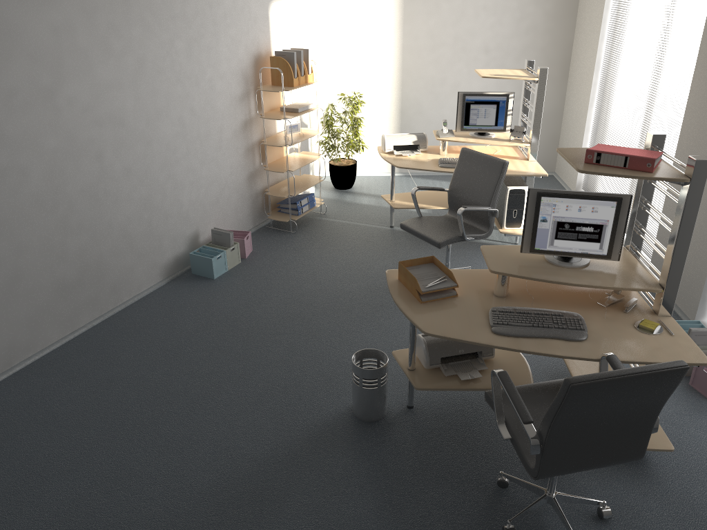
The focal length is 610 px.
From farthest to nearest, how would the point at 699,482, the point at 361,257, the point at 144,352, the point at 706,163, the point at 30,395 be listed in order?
the point at 361,257 > the point at 144,352 > the point at 30,395 > the point at 699,482 > the point at 706,163

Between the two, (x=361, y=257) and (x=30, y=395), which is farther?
(x=361, y=257)

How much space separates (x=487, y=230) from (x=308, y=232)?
1968mm

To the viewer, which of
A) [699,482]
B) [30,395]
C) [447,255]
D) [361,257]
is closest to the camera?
[699,482]

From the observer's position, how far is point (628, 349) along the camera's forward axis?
2906 mm

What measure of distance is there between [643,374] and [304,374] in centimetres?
225

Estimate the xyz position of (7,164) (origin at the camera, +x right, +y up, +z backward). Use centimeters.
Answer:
(-210, 61, -372)

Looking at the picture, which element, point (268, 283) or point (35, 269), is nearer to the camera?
point (35, 269)

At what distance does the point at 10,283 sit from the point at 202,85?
2205mm

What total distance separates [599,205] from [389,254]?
2.61 meters

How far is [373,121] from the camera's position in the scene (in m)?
7.42

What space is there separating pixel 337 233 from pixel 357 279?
1.00 m

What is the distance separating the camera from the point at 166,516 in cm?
295

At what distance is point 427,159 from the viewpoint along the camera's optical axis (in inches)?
226

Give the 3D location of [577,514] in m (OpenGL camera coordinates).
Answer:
(1.08, -1.20, -2.94)

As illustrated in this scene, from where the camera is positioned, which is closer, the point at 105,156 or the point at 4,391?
the point at 4,391

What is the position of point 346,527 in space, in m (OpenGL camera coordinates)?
(-0.03, -1.24, -2.89)

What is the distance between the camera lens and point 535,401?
2.86 m

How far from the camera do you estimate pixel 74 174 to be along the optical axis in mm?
4157

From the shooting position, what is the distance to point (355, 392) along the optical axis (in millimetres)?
3511

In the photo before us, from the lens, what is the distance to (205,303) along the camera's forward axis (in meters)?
4.81

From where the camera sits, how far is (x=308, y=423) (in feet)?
11.6

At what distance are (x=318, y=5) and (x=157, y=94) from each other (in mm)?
2935
